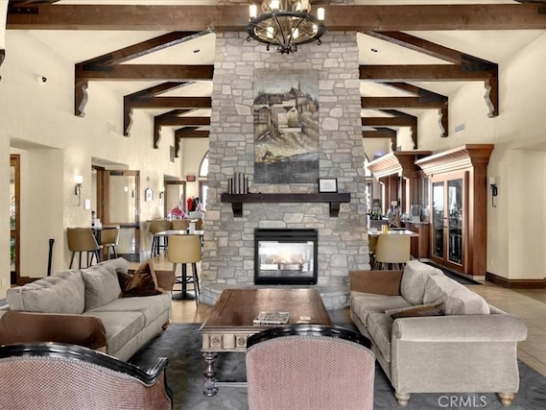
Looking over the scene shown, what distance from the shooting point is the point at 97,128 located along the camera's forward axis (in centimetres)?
893

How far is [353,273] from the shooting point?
4924 mm

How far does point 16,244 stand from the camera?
7797mm

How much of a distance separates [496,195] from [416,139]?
5.17 metres

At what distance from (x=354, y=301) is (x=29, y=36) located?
623 centimetres

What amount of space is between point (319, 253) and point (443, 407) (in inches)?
133

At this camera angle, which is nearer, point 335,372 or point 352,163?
point 335,372

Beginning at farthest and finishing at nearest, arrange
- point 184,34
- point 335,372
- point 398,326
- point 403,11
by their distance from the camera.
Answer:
point 184,34
point 403,11
point 398,326
point 335,372

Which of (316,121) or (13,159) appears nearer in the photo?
(316,121)

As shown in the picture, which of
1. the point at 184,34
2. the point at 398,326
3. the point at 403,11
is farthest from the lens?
the point at 184,34

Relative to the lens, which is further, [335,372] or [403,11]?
[403,11]

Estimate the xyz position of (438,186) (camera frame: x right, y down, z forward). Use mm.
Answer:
(3760, -416, 9600)

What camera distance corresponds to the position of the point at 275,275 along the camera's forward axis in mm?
6282

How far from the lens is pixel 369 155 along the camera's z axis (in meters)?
16.1

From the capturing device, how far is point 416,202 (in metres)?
11.2

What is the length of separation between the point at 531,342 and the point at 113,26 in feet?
20.4

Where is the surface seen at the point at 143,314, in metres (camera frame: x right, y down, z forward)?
(-1.23, 1.04, 4.07)

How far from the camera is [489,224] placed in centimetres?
779

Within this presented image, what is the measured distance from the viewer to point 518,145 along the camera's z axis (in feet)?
22.5

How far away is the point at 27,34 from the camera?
6.57 metres

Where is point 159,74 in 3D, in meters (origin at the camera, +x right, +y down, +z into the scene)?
(-2.13, -2.46, 8.06)

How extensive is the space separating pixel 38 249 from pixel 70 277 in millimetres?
4318

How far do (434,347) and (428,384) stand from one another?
0.90ft
